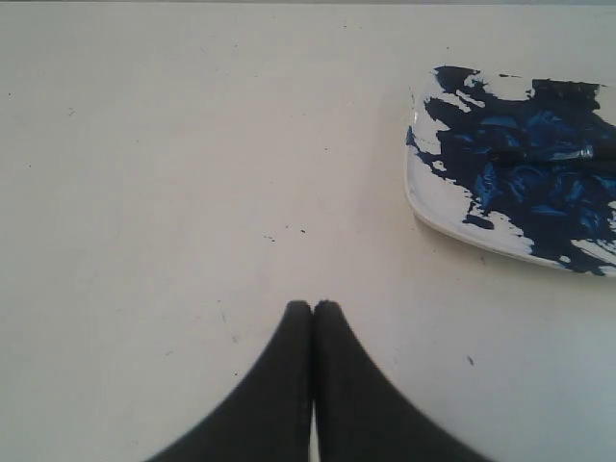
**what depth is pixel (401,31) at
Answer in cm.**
57.4

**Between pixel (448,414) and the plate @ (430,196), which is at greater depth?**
plate @ (430,196)

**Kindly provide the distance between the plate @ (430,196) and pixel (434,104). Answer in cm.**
12.2

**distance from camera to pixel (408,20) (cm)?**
59.5

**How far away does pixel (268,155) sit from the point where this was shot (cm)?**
38.6

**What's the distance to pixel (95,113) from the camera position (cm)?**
43.4

